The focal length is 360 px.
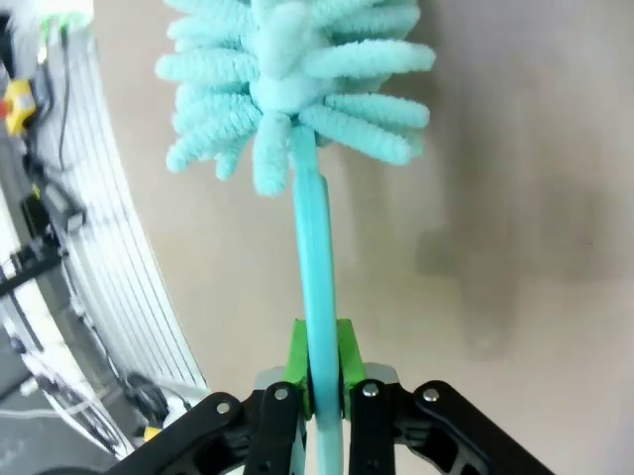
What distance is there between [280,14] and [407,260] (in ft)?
0.46

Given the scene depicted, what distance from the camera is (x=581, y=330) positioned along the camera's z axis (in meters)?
0.16

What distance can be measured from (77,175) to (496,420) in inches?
25.51

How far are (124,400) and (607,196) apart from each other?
3.041ft

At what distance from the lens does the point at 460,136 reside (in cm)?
15.3

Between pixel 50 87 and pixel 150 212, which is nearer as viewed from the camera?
pixel 150 212

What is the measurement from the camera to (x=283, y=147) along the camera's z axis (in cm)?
9.7

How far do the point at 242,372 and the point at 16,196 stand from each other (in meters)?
0.63

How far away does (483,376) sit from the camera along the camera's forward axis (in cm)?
19.6

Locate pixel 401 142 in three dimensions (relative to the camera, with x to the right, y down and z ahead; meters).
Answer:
(0.024, -0.029, 0.098)

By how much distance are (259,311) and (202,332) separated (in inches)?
2.84

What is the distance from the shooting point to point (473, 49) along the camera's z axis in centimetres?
13.4

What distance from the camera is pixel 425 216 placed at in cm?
17.5

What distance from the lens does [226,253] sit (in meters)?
0.24

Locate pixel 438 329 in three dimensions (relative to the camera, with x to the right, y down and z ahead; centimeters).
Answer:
(7.1, 4.9, 19.7)

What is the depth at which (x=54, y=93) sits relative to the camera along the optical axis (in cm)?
44.3

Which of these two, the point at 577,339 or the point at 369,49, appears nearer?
the point at 369,49

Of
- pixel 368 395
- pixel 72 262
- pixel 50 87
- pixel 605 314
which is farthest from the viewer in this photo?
pixel 72 262

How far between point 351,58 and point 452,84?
80mm

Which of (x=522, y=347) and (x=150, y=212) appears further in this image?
(x=150, y=212)

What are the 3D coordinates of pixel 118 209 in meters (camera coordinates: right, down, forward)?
(-0.301, -0.054, 0.485)

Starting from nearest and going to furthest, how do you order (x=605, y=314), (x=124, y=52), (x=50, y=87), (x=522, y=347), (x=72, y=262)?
(x=605, y=314), (x=522, y=347), (x=124, y=52), (x=50, y=87), (x=72, y=262)

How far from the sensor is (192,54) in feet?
0.32
